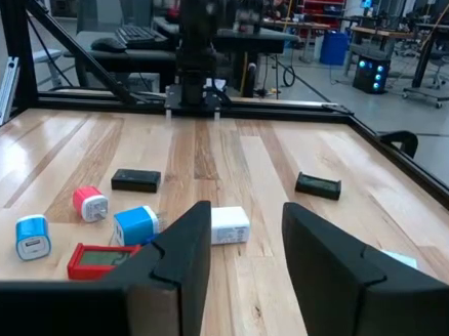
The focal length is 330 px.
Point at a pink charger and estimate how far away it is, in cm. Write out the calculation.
Location: (89, 201)
Opposite edges: (90, 186), (90, 221)
Size in the image = 221 − 186 = 35 px
True size ≈ 4.1 cm
Distance from the camera = focal length × true size / size in the image = 330 × 4.1 / 35 = 38.7 cm
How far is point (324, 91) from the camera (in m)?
4.97
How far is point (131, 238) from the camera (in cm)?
34.1
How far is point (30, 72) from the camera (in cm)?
70.6
